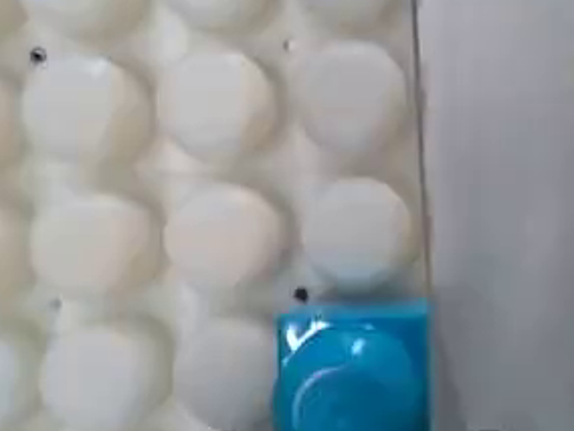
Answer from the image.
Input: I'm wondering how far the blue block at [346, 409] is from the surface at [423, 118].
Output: ~9.0 cm.
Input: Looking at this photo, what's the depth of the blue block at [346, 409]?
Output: ~13.4 cm.
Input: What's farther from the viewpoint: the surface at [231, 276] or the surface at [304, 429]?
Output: The surface at [231, 276].
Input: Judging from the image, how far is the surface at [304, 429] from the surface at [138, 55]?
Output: ~10.1 cm.
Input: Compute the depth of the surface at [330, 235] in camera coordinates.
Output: ~18.3 cm.
